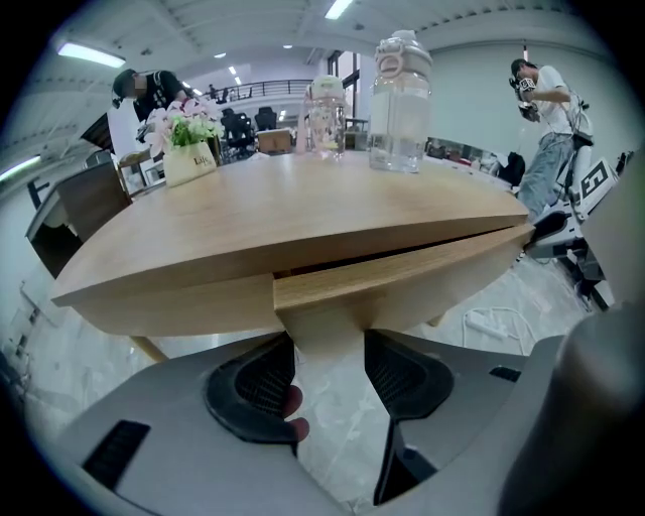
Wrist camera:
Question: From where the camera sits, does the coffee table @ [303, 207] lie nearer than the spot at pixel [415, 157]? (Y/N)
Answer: Y.

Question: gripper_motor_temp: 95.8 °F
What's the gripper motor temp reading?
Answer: 95.8 °F

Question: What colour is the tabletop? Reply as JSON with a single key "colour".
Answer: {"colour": "light brown"}

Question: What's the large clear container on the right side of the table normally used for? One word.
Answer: Drinking

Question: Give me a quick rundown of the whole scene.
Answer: A gripper is right up against a wooden table with an open drawer. Two clear bottles and a pot of pink flowers sit on top. Behind it is a large bright indoor space with a person on each side, office chairs and ceiling lights.

